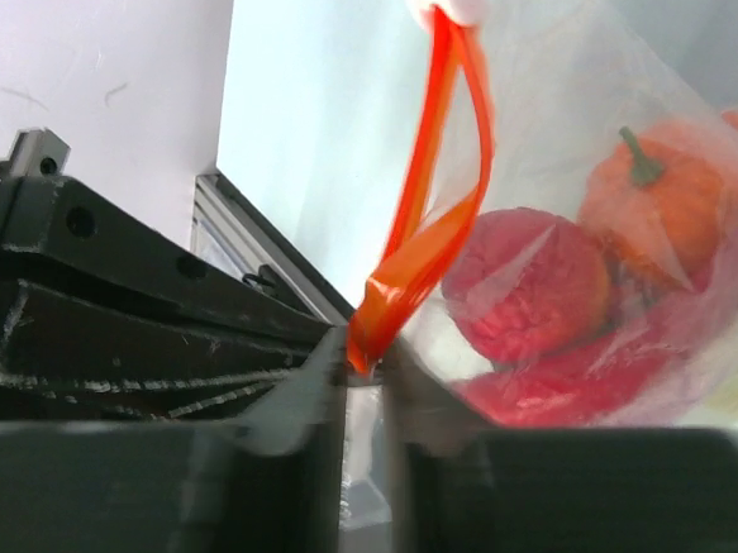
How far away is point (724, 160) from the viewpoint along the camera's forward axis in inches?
9.17

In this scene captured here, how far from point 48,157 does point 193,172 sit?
61.0cm

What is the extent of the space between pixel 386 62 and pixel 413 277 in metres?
0.34

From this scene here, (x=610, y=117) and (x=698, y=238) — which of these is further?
(x=610, y=117)

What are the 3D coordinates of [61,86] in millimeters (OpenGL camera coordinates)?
(-349, 215, -557)

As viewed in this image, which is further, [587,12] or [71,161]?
[71,161]

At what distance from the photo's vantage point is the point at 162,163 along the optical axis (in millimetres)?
685

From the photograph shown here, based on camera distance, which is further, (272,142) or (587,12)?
(272,142)

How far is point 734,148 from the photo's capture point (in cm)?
23.5

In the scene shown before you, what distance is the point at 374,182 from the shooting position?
0.46 meters

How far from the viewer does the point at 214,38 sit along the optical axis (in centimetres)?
62.6

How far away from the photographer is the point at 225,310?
160mm

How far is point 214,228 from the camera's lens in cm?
73.6

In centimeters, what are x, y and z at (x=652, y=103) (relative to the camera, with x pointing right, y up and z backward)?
(15.6, 9.5, -27.0)

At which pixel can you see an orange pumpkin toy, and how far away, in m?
(648, 191), 0.236 m

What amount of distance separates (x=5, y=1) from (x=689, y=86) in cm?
60.1

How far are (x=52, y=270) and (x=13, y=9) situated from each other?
529 mm

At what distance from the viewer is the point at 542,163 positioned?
312mm

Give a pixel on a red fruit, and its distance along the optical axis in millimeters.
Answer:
(528, 284), 214 millimeters
